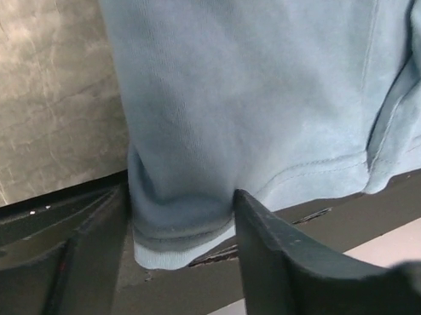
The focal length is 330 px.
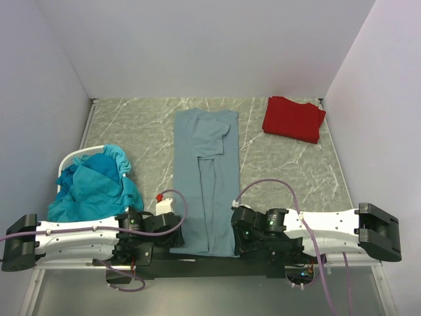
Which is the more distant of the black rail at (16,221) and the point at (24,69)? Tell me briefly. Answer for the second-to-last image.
The black rail at (16,221) is more distant.
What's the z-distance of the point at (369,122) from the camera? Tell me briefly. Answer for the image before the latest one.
About 0.184 m from the camera.
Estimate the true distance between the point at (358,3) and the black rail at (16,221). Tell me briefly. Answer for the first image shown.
It comes to 0.174 m.
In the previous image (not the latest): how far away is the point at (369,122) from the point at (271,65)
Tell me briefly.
Approximately 0.077 m.
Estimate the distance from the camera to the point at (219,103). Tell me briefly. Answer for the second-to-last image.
The depth is 0.132 m.
